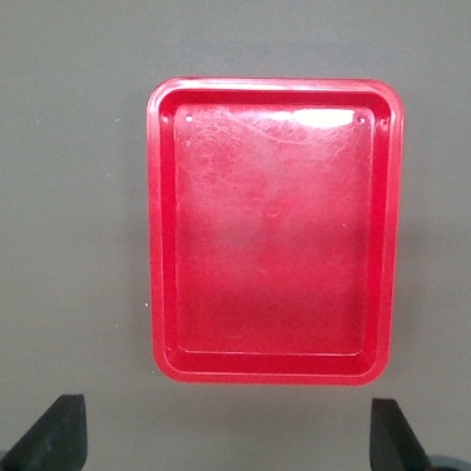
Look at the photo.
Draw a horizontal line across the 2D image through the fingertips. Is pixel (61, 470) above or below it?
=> below
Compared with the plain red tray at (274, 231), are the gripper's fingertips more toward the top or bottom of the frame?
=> bottom
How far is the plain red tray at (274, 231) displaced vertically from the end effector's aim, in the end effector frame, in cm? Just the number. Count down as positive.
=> -1.7
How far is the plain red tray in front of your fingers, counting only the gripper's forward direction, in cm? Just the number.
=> 38.5
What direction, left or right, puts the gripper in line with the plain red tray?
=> right
